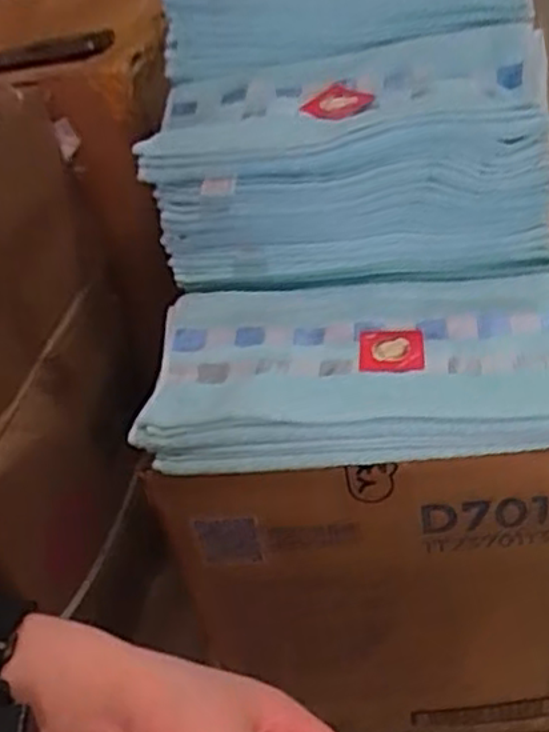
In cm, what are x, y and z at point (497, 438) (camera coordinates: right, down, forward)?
(16.0, 5.1, 56.1)

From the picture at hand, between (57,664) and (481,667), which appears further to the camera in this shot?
(481,667)

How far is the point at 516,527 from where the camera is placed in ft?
2.009

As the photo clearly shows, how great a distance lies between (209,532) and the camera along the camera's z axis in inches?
25.88

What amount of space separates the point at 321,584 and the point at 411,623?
0.303 ft

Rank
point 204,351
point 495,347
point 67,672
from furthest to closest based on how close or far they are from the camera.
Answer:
point 204,351, point 495,347, point 67,672

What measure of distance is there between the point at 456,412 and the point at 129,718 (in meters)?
0.324

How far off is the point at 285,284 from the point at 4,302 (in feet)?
0.988

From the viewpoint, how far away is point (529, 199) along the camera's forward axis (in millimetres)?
666

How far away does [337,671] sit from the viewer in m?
0.763

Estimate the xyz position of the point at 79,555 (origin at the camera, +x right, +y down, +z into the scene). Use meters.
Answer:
(-0.185, 0.182, 0.782)

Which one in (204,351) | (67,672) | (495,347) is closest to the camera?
(67,672)

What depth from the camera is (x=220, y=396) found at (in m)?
0.621

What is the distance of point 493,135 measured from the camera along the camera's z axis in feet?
2.113

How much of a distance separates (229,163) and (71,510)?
348mm

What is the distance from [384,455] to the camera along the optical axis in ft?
1.911

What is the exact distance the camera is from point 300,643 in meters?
0.754

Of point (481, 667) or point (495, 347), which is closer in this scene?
point (495, 347)

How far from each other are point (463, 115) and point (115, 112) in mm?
429

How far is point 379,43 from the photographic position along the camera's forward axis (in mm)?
793

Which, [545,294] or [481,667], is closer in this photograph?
[545,294]

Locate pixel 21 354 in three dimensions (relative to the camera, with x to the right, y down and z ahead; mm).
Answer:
(-259, -9, 885)

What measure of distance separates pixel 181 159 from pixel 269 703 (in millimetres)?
476
